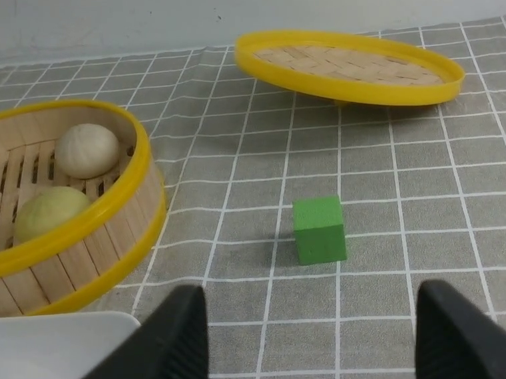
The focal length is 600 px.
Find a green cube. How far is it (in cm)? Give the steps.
Pixel: (317, 212)
Edges: (315, 198), (322, 262)
Apparent size = √((322 − 315)² + (262 − 198)²) = 64 px
True size ≈ 4.5 cm
Depth = focal length × true size / apparent size = 600 × 4.5 / 64 = 42.2 cm
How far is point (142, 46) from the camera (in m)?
0.791
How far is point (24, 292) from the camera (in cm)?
40.4
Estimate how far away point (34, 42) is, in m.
0.806
